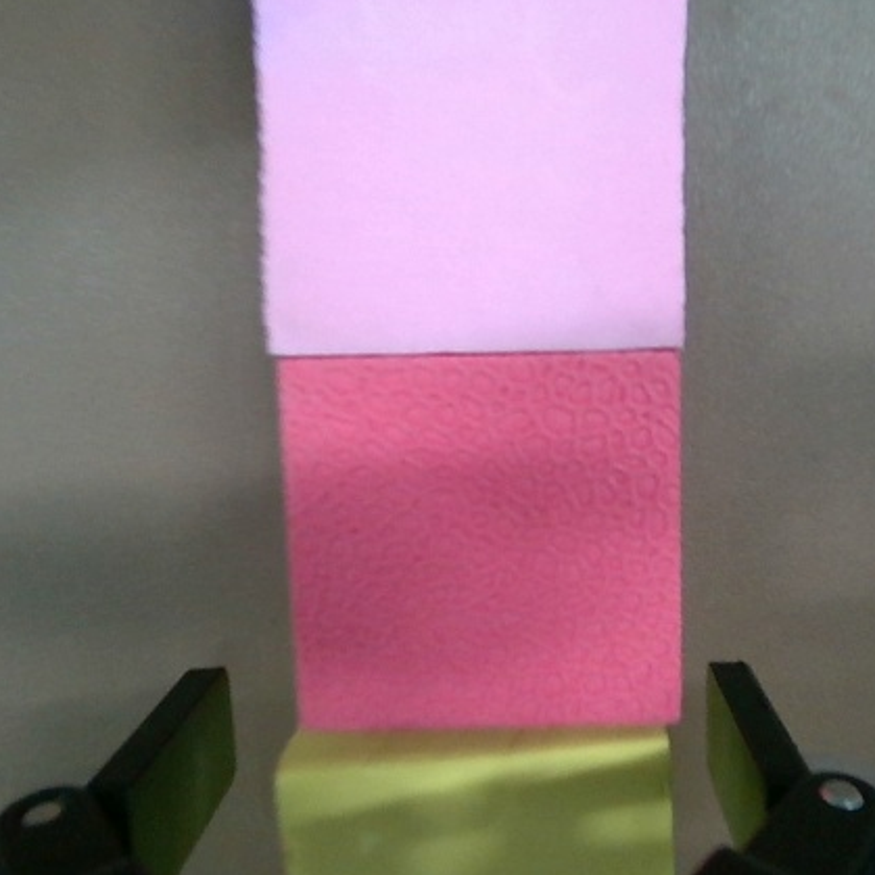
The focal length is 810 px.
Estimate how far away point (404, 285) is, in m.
0.12
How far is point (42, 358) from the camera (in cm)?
17.3
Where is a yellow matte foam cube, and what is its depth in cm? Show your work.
Position in the image: (473, 802)
Edges: (276, 803), (671, 803)
Size in pixels = 671 - 276 = 395 px
Actual size: about 6.4 cm
Depth = focal length * actual size / size in pixels = 810 * 6.4 / 395 = 13.1 cm
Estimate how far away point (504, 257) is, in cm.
12.0
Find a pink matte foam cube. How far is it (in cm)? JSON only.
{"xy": [473, 143], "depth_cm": 11.8}
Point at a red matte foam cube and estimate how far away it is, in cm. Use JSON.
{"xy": [489, 537], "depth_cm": 12.7}
